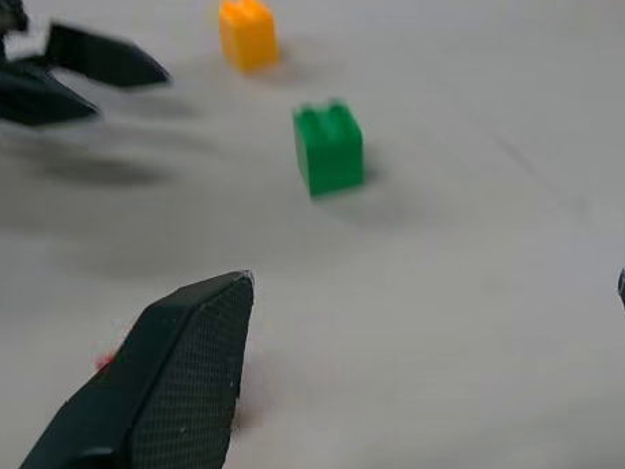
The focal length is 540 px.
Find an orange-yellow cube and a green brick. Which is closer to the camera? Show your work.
Orange-yellow cube: pixel (249, 47), depth ~ 36.1 cm
Green brick: pixel (328, 135), depth ~ 27.0 cm
Depths: 27.0 < 36.1
Closer to the camera: green brick
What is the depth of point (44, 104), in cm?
25.6
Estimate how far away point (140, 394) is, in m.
0.06
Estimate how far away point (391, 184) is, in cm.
29.6
